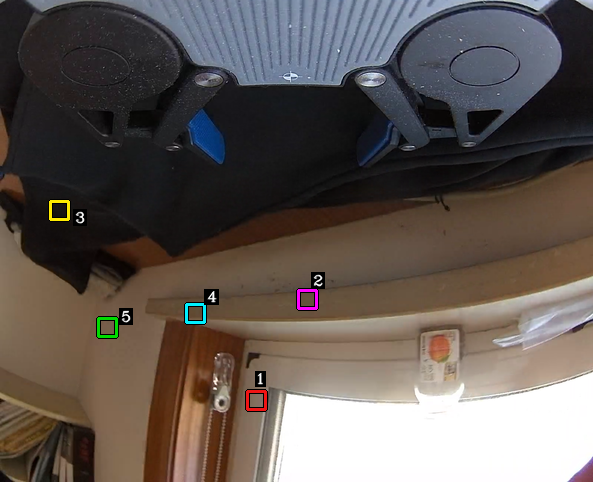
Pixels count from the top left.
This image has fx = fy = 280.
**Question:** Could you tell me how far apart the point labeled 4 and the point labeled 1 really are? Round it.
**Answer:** 17 centimeters

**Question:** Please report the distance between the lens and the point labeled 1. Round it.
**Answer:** 36 centimeters

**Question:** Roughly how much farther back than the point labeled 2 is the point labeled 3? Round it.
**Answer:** 12 centimeters

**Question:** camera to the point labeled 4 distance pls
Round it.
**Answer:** 32 centimeters

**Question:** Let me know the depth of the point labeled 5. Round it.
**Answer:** 59 centimeters

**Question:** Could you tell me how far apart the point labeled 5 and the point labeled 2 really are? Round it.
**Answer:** 65 centimeters

